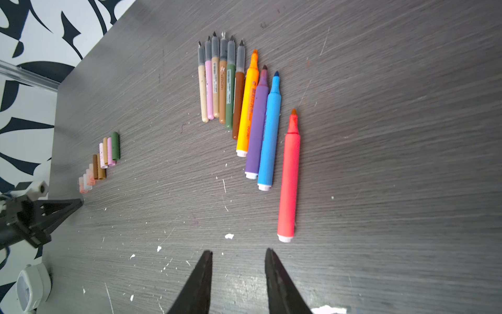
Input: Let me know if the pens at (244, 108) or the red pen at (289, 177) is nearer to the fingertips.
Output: The red pen
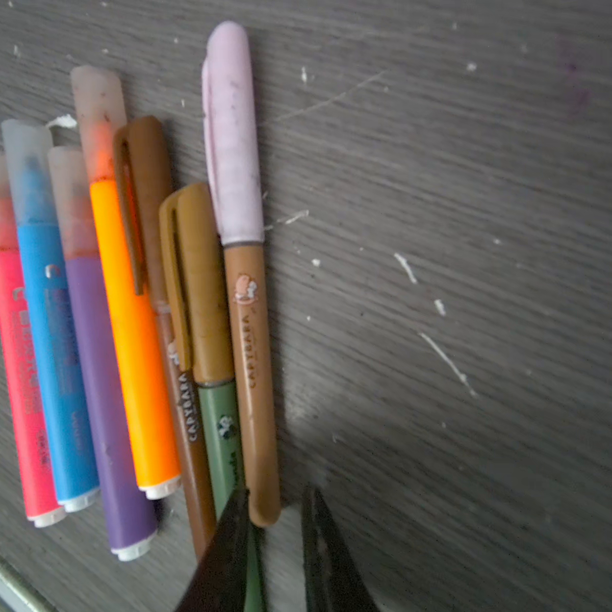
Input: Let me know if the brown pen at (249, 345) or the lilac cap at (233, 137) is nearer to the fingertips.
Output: The brown pen
